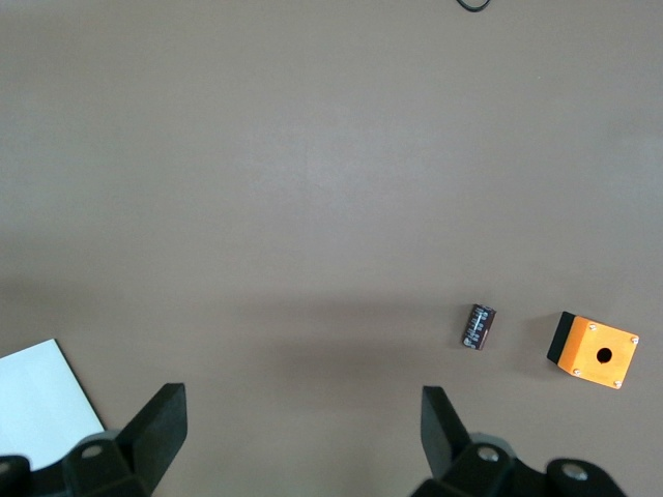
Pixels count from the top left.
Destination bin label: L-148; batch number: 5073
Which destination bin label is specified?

L-148

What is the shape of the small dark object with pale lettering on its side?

It is cylindrical.

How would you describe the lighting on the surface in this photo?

The lighting is soft and diffuse, with faint shadows on the surface.

The orange box at (594,349) to the small dark block at (479,327), how far (mm)? No need to be exact. Number only.

150

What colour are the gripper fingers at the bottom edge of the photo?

Black.

